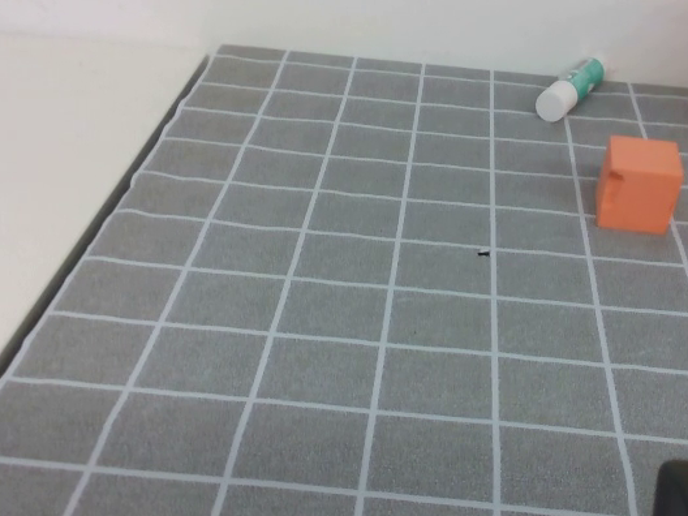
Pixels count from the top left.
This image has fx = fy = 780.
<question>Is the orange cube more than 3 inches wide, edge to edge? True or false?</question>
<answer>False</answer>
